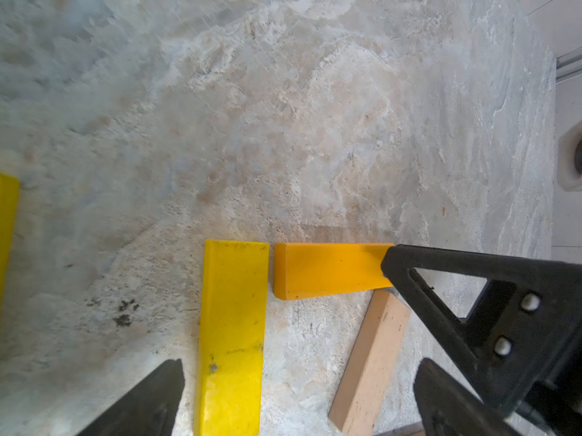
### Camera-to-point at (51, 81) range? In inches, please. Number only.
3.8

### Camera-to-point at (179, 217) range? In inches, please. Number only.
4.5

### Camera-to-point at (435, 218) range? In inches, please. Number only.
8.7

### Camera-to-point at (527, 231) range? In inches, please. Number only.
13.2

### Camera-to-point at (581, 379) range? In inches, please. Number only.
3.4

